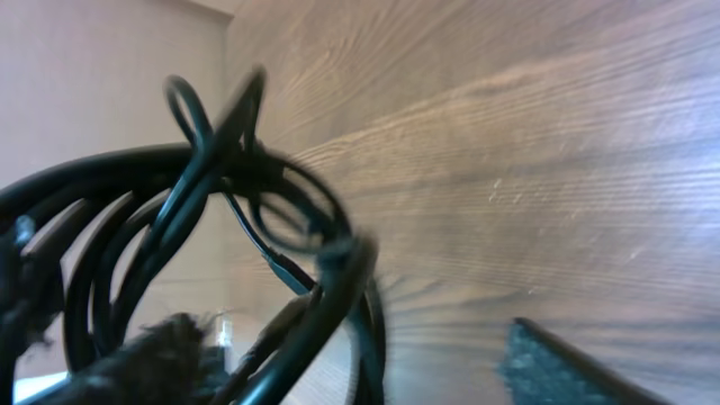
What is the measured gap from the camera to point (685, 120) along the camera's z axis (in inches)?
7.42

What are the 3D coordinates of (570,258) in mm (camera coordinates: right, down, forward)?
(137, 37, 233)

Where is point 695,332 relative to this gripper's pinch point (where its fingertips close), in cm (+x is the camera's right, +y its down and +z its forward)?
(17.2, 3.2, 8.9)

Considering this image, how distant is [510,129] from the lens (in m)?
0.269

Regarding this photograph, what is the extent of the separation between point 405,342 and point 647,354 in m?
0.200

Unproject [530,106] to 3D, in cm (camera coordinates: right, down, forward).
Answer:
(12.2, -6.7, 25.7)

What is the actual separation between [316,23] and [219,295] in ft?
2.038

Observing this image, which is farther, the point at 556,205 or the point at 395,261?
the point at 395,261

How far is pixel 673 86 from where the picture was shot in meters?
0.192

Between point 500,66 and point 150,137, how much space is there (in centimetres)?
75.6

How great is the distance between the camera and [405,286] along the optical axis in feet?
1.170

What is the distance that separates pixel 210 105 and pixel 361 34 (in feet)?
1.863

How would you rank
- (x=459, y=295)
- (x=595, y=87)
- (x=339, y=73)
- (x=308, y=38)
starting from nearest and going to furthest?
(x=595, y=87) → (x=459, y=295) → (x=339, y=73) → (x=308, y=38)

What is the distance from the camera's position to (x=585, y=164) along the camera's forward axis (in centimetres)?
22.7

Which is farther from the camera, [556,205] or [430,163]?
[430,163]

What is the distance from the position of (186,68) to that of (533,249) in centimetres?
85.6

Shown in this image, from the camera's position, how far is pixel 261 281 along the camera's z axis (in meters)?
0.667

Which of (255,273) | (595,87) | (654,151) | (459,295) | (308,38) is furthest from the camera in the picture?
(255,273)

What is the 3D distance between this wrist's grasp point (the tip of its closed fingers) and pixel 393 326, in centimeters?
29.4

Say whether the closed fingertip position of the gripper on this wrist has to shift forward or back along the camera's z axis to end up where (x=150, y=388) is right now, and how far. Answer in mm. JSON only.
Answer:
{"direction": "back", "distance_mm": 22}

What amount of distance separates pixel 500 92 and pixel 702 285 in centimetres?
16.9

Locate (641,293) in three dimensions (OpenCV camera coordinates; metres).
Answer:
(0.159, 0.052, 0.202)

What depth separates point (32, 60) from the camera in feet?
2.243

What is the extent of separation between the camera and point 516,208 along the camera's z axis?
26.4 cm

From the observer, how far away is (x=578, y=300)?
8.99 inches

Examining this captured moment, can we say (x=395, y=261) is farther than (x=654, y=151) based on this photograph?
Yes

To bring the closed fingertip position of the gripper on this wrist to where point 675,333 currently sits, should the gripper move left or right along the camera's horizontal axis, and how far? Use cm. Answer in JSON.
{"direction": "right", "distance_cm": 16.7}
